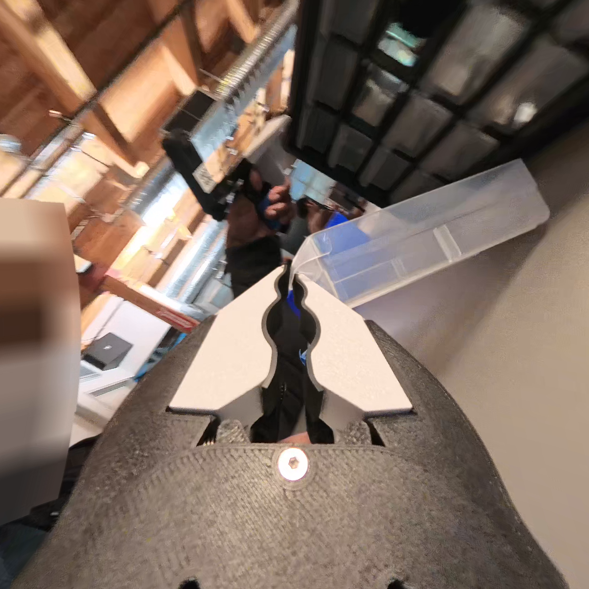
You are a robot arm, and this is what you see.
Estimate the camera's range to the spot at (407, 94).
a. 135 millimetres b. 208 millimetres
b
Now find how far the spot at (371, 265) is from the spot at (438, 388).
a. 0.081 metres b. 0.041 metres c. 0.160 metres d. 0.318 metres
a
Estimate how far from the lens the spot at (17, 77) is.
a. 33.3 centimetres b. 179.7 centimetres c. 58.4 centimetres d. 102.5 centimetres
b
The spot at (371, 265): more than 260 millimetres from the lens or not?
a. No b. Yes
a
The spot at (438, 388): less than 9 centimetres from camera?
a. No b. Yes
b
